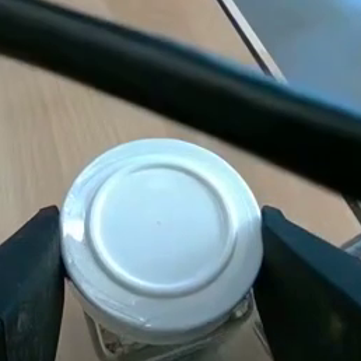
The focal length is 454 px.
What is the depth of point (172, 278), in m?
0.088
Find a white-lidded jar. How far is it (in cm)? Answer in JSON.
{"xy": [164, 232], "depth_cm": 9.2}
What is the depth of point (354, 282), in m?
0.068
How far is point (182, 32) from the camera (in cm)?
27.8
